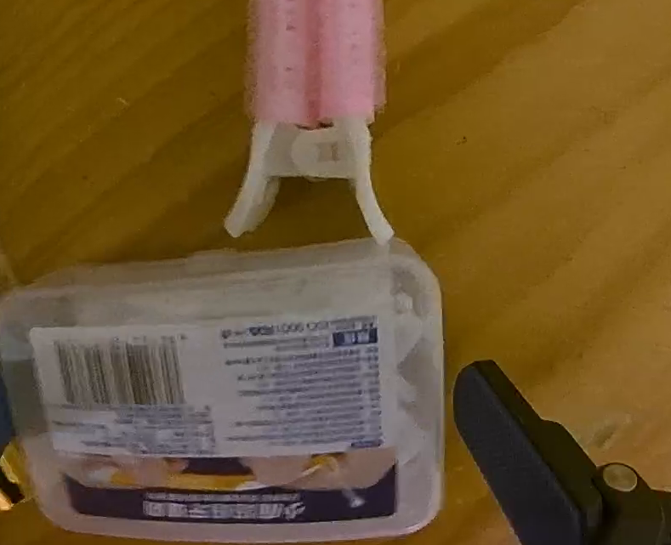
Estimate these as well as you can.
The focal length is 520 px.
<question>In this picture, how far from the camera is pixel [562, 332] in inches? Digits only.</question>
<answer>4.6</answer>
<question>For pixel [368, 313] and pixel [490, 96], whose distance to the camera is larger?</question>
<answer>pixel [490, 96]</answer>
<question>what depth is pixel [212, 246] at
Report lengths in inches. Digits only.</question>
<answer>4.5</answer>
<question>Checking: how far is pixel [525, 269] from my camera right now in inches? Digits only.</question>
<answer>4.5</answer>
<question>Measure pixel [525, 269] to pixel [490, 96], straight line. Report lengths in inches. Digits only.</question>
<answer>1.5</answer>
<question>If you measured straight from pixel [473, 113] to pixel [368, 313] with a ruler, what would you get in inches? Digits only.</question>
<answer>2.1</answer>
